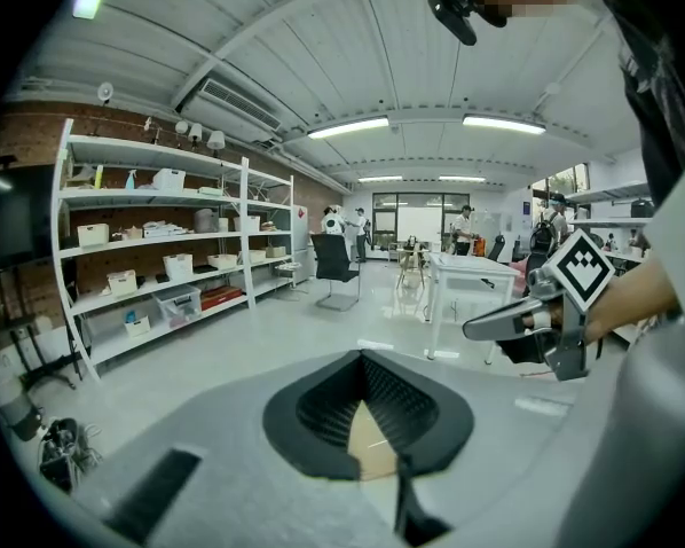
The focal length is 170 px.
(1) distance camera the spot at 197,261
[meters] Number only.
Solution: 1.908
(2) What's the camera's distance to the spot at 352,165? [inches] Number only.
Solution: 152.4
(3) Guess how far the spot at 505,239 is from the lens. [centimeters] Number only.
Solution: 384.2
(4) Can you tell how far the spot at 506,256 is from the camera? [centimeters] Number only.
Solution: 388.4
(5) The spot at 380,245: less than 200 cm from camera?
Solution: Nope
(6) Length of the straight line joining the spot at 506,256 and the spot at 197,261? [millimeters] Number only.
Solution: 7078
